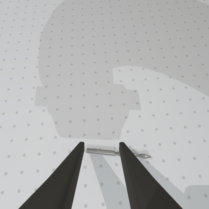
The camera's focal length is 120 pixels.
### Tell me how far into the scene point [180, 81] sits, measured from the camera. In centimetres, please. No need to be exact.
12cm

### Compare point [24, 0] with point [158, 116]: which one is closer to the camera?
Point [158, 116]

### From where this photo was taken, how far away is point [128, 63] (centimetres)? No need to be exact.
13cm

